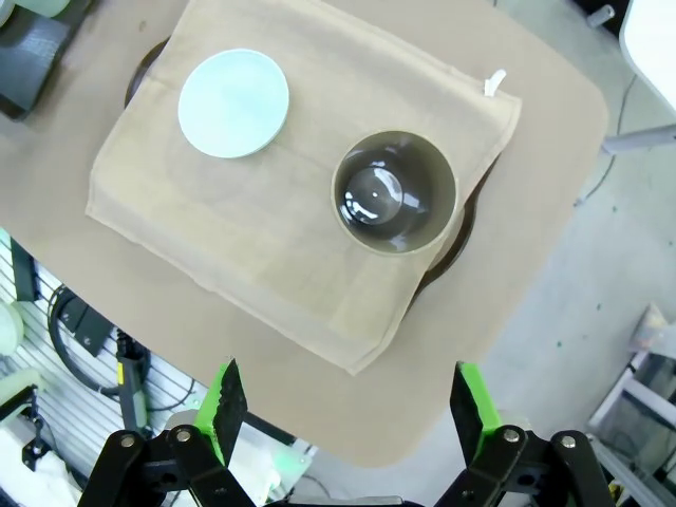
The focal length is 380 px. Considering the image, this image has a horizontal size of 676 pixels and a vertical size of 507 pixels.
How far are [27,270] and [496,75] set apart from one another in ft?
2.73

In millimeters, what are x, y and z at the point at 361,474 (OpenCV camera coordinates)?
(79, 899, 1455)

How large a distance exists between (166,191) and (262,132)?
0.14 meters

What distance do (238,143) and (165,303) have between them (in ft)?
0.71

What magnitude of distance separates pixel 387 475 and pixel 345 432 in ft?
4.03

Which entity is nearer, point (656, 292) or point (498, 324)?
point (498, 324)

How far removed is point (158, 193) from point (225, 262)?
0.11 meters

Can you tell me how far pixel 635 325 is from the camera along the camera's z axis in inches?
54.17

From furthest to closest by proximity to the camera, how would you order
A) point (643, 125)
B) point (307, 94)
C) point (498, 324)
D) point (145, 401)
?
point (643, 125), point (145, 401), point (498, 324), point (307, 94)

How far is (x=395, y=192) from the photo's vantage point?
1.198ft

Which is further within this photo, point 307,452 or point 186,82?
point 307,452

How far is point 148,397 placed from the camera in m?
0.61

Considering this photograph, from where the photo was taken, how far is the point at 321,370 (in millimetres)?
444

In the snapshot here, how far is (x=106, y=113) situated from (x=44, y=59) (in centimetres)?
16.5

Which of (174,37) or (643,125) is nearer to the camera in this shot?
(174,37)

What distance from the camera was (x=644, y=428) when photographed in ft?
4.30

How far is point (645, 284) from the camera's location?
134.7 centimetres

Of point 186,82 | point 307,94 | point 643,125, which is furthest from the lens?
point 643,125

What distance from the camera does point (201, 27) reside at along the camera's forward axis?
0.36 metres

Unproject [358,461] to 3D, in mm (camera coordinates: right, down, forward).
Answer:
(21, 264, 464)

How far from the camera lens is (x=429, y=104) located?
38.2 centimetres

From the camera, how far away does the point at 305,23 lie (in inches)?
14.43

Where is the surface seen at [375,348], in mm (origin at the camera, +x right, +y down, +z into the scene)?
(36, 95, 417)
